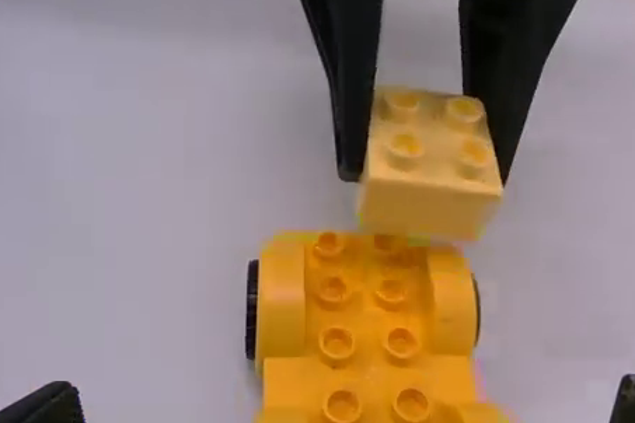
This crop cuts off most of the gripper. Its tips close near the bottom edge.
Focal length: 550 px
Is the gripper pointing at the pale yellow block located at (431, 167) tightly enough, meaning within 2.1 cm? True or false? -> false
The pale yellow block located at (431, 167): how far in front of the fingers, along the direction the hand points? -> roughly 0.05 m
